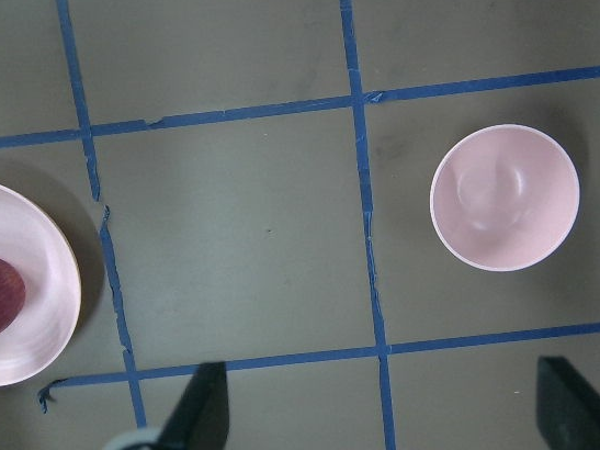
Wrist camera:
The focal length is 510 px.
1. Tell me the horizontal and vertical moves to align the end effector with the bowl at (506, 189).
right by 0.131 m, up by 0.026 m
2. Is the apple at (6, 285) rightward of where the gripper currently is? Write 1 for yes and 0 for no.
0
3. The bowl at (506, 189): how far in front of the fingers, along the direction the hand points?
approx. 0.296 m
